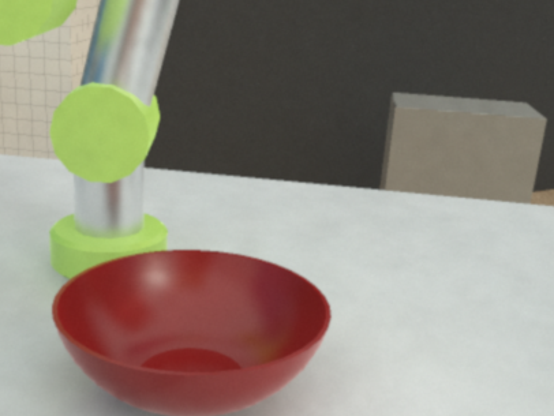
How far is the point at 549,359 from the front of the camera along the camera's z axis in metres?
0.528

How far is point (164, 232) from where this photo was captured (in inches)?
24.54

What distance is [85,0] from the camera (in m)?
1.257

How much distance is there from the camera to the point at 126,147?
0.559 m

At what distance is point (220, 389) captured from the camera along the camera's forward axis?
37.6 centimetres

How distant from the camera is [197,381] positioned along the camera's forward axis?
370 millimetres

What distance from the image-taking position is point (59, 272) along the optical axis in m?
0.596

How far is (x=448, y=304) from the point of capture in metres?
0.603

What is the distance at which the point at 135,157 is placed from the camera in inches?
22.14
